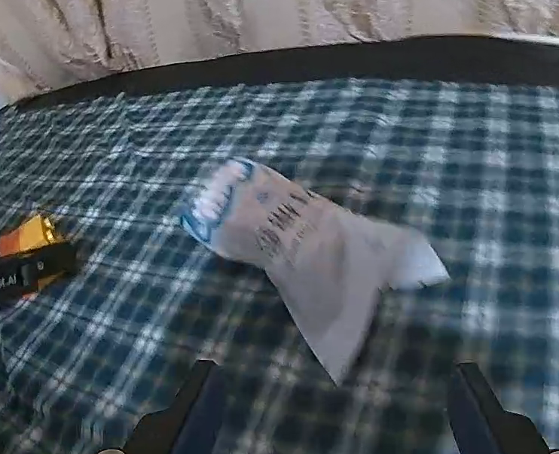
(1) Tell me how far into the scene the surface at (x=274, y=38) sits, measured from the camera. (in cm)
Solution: Around 45.4 centimetres.
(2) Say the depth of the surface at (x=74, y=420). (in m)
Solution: Close to 0.197 metres.
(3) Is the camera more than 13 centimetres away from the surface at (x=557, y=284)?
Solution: yes
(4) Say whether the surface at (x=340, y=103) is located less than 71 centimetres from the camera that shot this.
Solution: yes
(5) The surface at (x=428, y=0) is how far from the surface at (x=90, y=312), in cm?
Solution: ~36.9 centimetres
